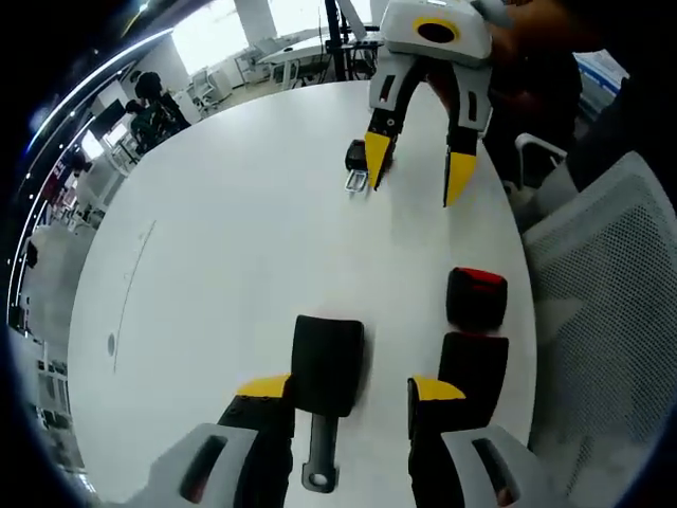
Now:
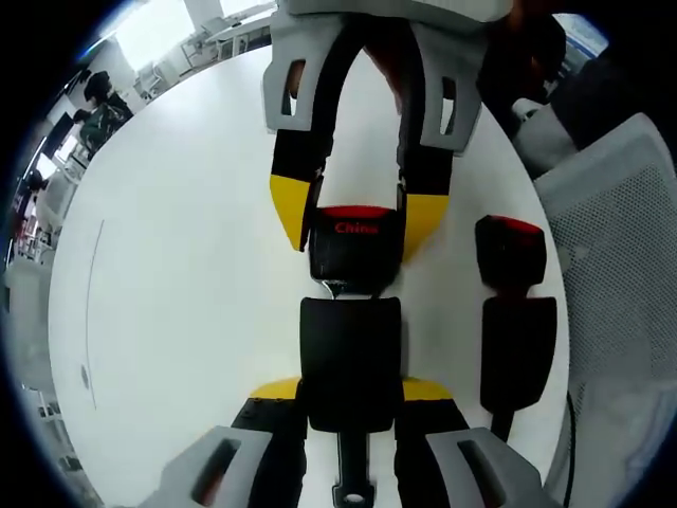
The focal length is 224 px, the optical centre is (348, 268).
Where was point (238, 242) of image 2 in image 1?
[269, 263]
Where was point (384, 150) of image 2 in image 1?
[389, 205]
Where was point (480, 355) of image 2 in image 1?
[436, 378]
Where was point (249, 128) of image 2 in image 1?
[288, 171]
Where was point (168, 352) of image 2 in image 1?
[198, 332]
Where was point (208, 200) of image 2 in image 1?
[251, 226]
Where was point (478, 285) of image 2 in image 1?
[444, 322]
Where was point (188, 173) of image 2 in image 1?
[237, 199]
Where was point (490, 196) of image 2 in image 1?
[473, 249]
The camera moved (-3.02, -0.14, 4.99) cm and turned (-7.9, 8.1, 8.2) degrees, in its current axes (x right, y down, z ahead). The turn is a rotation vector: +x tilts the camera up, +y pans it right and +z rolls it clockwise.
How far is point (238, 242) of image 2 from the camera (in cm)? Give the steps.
Match in image 1: (269, 263)
Lens distortion: too large to triangulate
Depth by eye ≈ 14.7 cm
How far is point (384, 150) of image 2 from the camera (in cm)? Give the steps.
Match in image 1: (389, 205)
Lens distortion: too large to triangulate
Depth by eye ≈ 16.3 cm
